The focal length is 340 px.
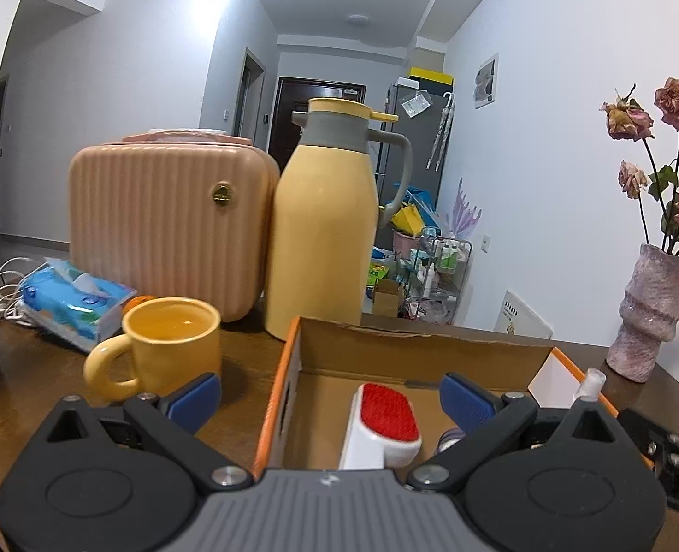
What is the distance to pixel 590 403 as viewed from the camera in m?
0.08

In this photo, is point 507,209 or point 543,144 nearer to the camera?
point 543,144

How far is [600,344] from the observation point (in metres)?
0.79

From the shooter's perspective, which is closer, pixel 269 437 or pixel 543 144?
pixel 269 437

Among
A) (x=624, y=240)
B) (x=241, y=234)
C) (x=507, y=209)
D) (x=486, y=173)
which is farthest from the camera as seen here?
(x=486, y=173)

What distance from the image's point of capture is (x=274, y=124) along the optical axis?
430.6cm

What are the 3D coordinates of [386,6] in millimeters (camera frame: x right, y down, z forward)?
(481, -2684, 2634)

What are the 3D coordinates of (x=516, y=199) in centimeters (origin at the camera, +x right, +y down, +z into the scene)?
(84.7, -37.2, 146.7)

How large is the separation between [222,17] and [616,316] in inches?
121.76

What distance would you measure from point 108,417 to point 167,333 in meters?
0.28

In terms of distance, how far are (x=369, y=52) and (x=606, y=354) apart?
4.46m

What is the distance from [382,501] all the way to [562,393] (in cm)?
38.8

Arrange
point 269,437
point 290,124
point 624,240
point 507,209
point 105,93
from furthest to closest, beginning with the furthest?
1. point 290,124
2. point 105,93
3. point 507,209
4. point 624,240
5. point 269,437

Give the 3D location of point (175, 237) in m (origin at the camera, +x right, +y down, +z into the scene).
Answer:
(-0.203, -0.049, 0.395)

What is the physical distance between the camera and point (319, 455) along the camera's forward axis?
0.863ft

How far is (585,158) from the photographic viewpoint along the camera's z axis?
938 millimetres

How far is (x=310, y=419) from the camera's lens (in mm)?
306

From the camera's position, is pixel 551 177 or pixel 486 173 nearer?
pixel 551 177

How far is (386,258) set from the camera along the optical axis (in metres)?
2.82

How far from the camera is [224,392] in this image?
322 mm

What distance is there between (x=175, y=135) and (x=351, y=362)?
39.4cm

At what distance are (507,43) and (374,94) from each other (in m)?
2.84

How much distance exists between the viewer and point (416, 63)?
10.250 feet
